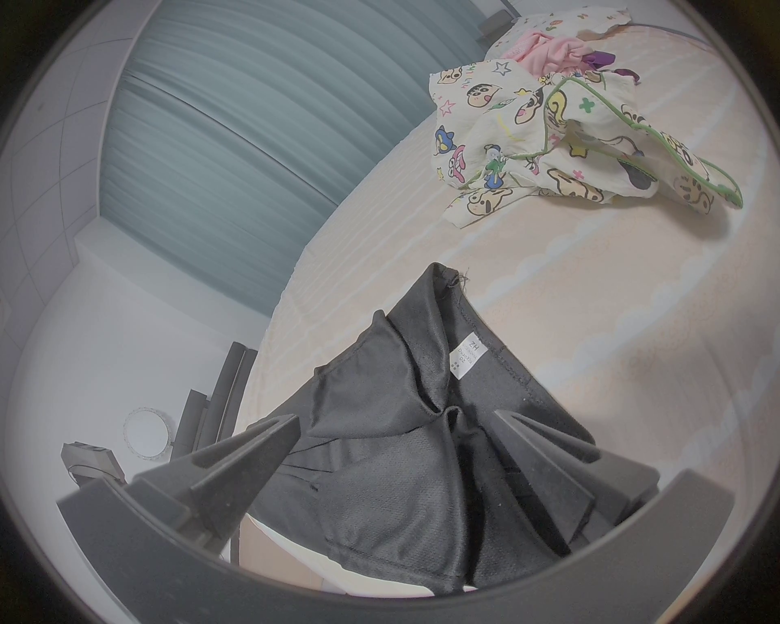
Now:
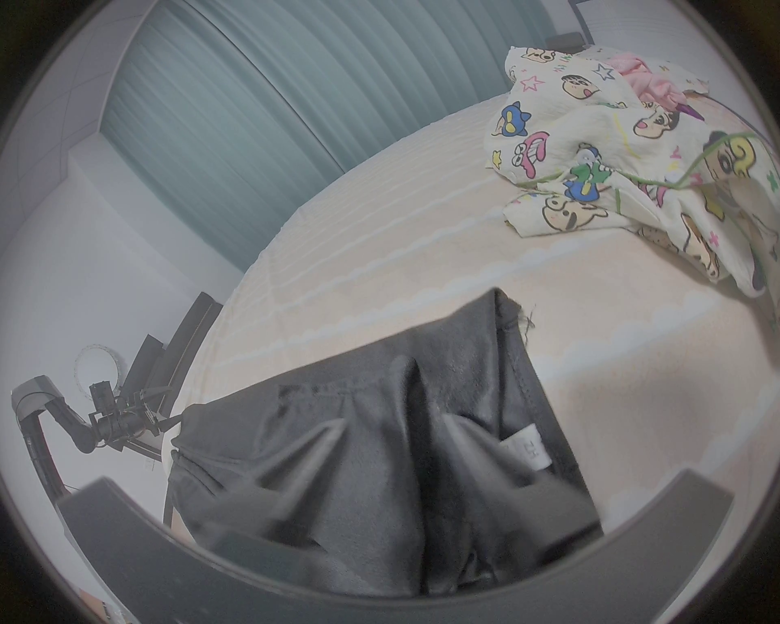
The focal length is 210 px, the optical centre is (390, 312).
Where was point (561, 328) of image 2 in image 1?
[484, 276]
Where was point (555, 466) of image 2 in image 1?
[489, 351]
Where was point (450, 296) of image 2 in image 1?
hidden
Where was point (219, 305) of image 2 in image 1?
[253, 350]
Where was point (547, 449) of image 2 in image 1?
[483, 343]
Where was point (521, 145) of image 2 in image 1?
[451, 159]
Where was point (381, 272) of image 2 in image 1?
[379, 279]
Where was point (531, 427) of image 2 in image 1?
[472, 333]
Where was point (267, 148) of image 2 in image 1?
[262, 200]
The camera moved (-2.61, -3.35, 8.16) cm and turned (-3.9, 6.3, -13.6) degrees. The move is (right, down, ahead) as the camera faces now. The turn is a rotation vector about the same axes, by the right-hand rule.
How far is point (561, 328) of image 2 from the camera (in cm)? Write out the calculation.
Match in image 1: (484, 276)
Lens distortion: too large to triangulate
Depth by eye ~ 9.7 cm
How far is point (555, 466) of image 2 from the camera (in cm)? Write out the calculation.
Match in image 1: (489, 351)
Lens distortion: too large to triangulate
Depth by eye ~ 6.3 cm
